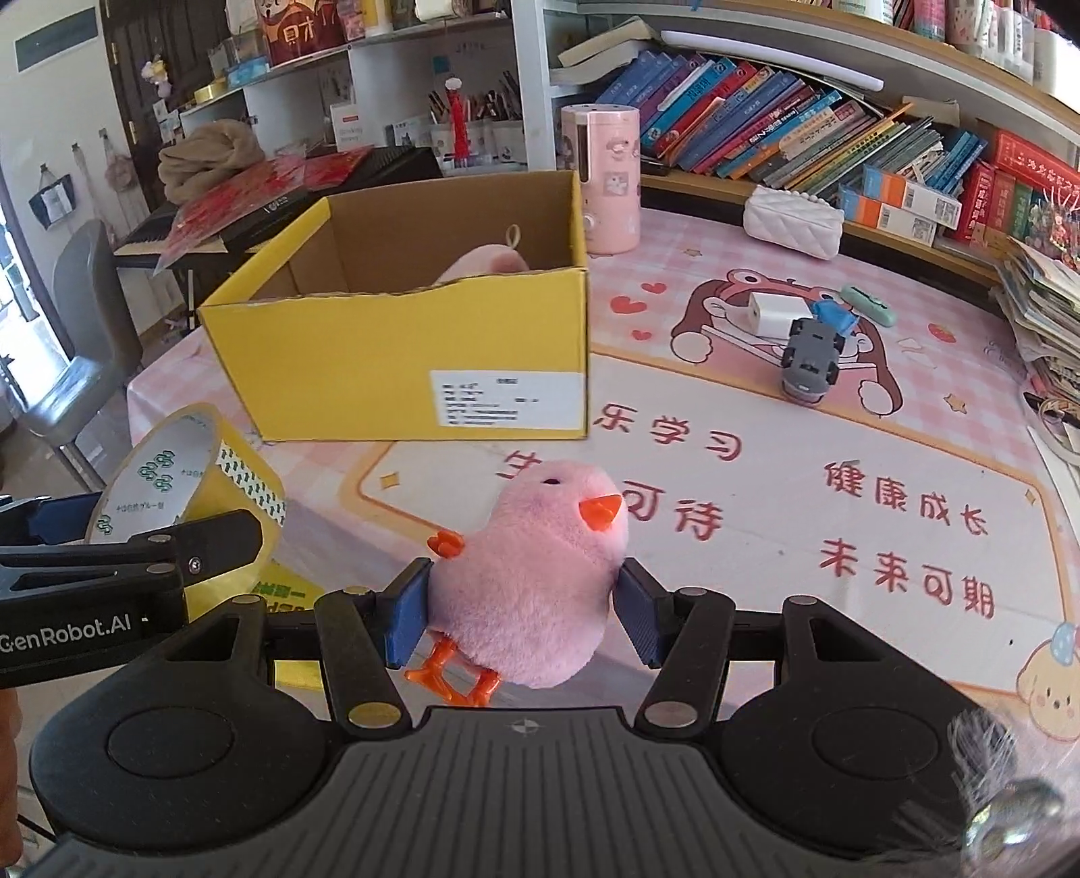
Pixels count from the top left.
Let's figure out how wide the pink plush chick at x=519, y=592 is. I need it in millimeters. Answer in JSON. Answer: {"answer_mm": 46}
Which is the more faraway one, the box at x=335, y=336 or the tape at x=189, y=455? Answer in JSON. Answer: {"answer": "box"}
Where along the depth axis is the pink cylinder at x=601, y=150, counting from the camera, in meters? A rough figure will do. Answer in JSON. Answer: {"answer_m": 0.43}
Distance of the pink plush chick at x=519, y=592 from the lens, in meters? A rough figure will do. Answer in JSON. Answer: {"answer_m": 0.12}
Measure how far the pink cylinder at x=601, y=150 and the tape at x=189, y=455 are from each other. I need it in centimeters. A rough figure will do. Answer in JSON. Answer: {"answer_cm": 45}
